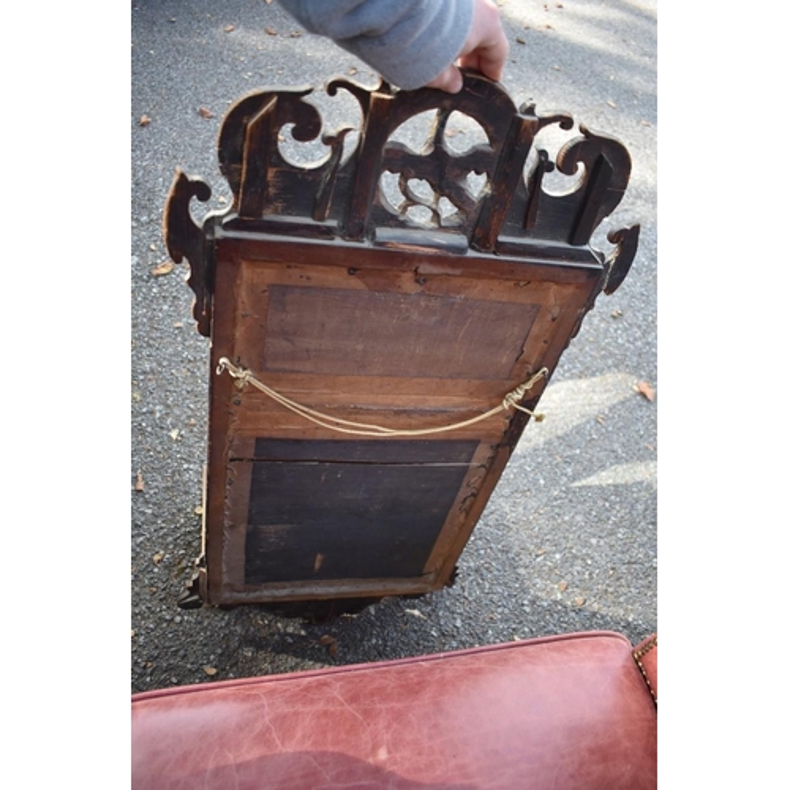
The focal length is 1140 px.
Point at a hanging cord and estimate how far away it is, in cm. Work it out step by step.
Pixel: (368, 427)
Edges: (217, 373), (542, 417)
Span in the image = sqrt((542 - 217)**2 + (417 - 373)**2) = 328 px
Actual span ~ 42.2 cm
Depth = focal length * actual span / span in the image = 1140 * 42.2 / 328 = 146.7 cm
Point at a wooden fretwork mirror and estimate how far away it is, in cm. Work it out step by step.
Pixel: (383, 334)
Edges: (269, 604), (487, 82)
Span in the image = sqrt((487 - 269)**2 + (604 - 82)**2) = 566 px
Actual span ~ 68.2 cm
Depth = focal length * actual span / span in the image = 1140 * 68.2 / 566 = 137.4 cm
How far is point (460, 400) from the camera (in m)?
1.491
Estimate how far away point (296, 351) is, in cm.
137.3
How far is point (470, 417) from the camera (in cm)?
152.1
